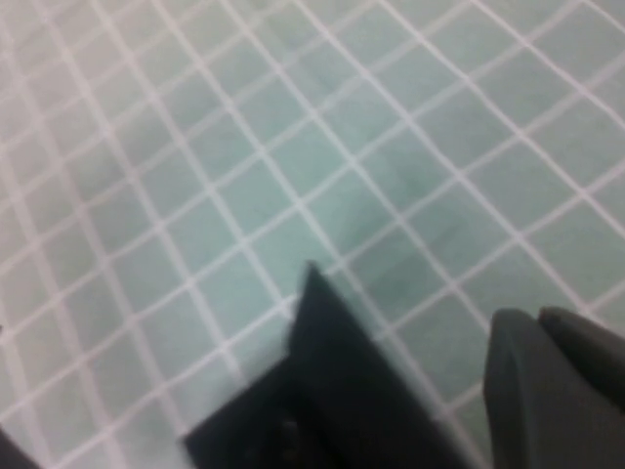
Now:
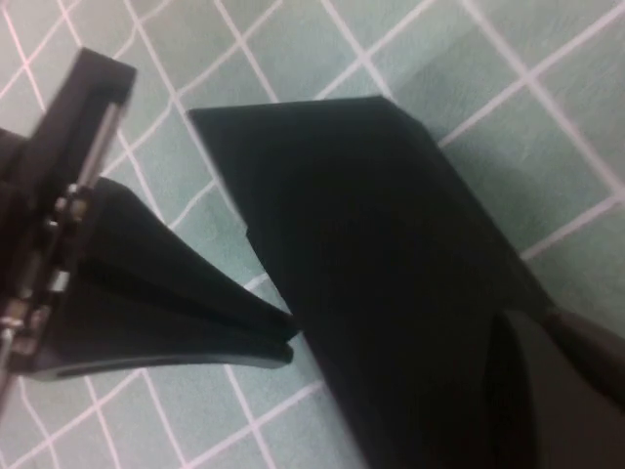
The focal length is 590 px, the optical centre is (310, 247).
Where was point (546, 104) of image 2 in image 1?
[397, 347]
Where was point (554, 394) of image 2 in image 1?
on the gripper
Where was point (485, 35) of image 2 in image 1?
[359, 300]
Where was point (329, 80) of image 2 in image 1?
[254, 319]
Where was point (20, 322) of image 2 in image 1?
out of view
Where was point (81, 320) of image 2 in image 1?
out of view
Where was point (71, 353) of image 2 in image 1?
out of view
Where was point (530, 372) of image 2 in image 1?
on the gripper
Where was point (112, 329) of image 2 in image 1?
out of view
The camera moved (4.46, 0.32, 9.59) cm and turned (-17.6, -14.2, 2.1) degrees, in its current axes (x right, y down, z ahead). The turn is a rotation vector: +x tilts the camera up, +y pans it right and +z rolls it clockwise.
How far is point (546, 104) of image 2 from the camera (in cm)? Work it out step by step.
Match in image 1: (397, 347)
Lens distortion: small
Without the rotation = (397, 347) rotated by (17.6, 14.2, -2.1) degrees = (556, 158)
Shift in y = 158 − 104 = 54 px
Pixels from centre = 158 − 247 = -89 px
Depth = (focal length × move down − pixels from centre × move ahead) ÷ shift = (590 × 0.32 − (-89) × 9.59) ÷ 54 = (188.8 − (-853.51)) ÷ 54 = 1042.31 ÷ 54 = 19.3 cm
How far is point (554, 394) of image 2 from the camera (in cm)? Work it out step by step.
Match in image 1: it moves with the camera, so can't triangulate
Depth ≈ 7.9 cm
